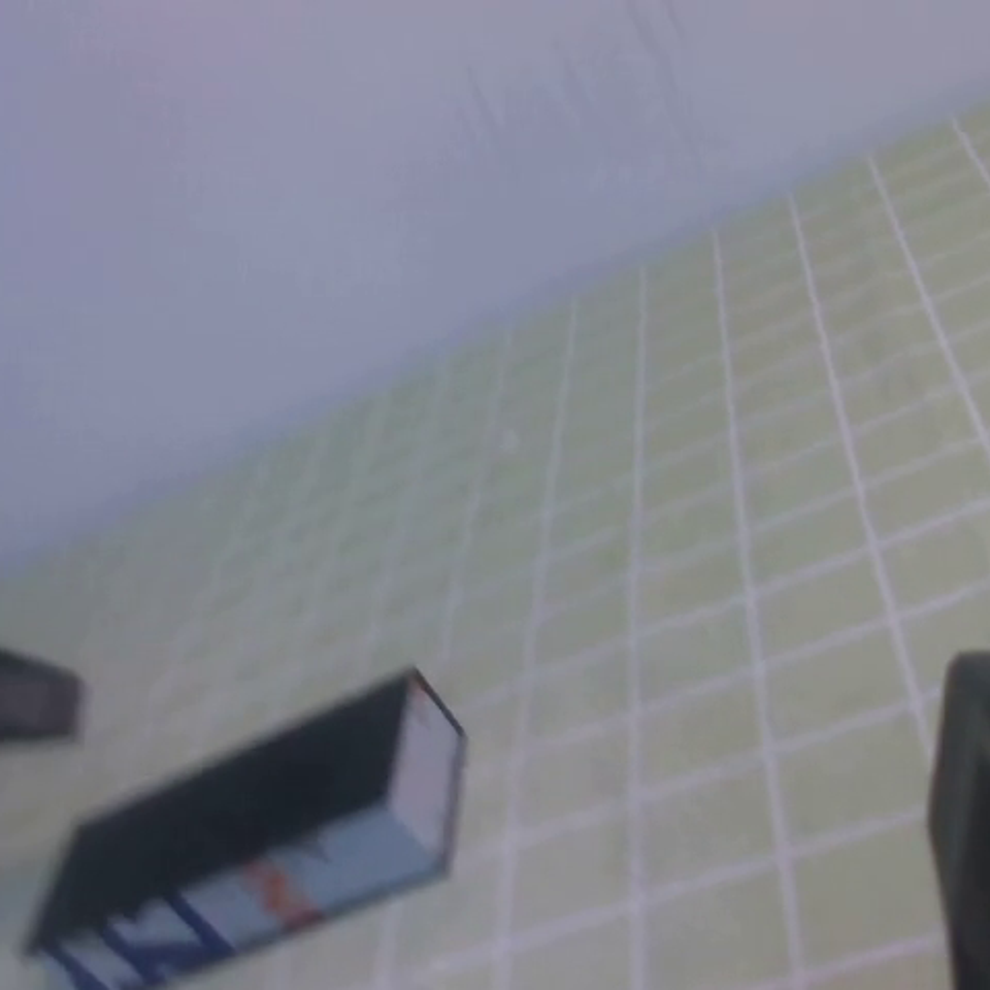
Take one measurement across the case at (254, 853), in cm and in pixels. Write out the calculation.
Physical span ≈ 17.2 cm
Endpoints: (37, 956), (464, 754)
Apparent span = √((464 - 37)² + (956 - 754)²) = 472 px
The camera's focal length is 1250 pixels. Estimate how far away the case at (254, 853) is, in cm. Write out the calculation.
Depth = focal length × physical span / apparent span = 1250 × 17.2 / 472 = 45.6 cm
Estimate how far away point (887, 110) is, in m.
0.682
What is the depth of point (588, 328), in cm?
71.8
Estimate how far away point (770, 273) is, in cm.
64.9
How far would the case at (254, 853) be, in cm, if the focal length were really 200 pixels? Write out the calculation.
Depth = focal length × physical span / apparent span = 200 × 17.2 / 472 = 7.3 cm
